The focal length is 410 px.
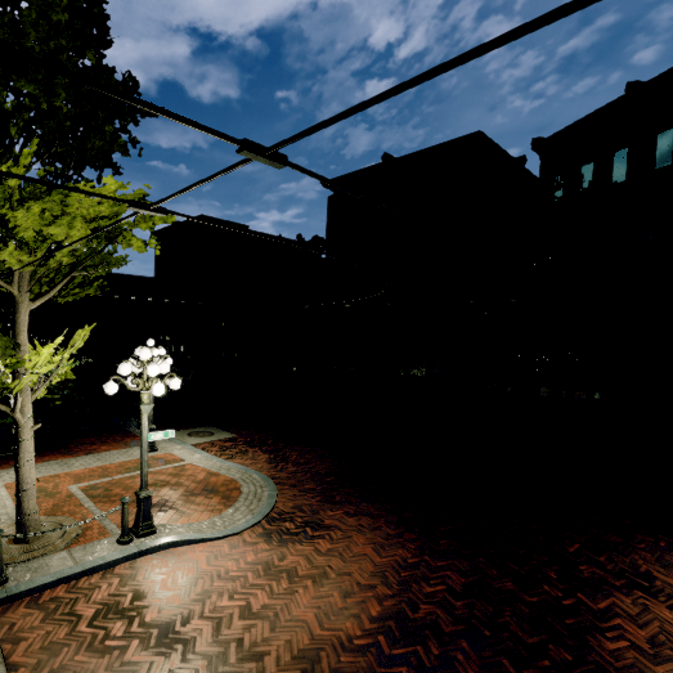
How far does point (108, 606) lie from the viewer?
5793mm

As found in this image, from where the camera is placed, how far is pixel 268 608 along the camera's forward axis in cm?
606

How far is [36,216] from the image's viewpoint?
19.7 ft

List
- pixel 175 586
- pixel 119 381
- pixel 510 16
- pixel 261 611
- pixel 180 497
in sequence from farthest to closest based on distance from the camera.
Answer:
1. pixel 510 16
2. pixel 119 381
3. pixel 180 497
4. pixel 175 586
5. pixel 261 611

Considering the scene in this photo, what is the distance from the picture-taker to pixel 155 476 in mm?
10834

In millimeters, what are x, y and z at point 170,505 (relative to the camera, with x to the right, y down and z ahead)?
(-3899, 3960, 9180)

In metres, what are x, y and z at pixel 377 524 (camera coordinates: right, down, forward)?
(0.90, 4.25, 9.15)

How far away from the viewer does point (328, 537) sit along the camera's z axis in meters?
8.41

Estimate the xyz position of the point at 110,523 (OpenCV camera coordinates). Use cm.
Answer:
(-474, 391, 808)

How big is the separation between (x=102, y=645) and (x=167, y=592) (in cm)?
124

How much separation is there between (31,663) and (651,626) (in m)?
8.72

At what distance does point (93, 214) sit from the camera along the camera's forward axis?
6816 millimetres

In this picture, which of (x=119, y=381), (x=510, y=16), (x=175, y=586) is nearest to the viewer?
(x=175, y=586)

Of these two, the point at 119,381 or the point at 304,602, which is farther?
the point at 119,381

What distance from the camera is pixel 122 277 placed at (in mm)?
43382

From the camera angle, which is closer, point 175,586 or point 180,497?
point 175,586

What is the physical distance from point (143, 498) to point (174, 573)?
1604 millimetres

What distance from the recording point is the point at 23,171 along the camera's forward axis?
5.37m

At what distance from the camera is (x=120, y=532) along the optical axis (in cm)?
775

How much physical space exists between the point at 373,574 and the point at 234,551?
2.65m

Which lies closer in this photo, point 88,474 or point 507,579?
point 507,579

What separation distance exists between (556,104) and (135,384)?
97.9 m

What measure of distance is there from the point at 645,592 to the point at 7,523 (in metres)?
12.1
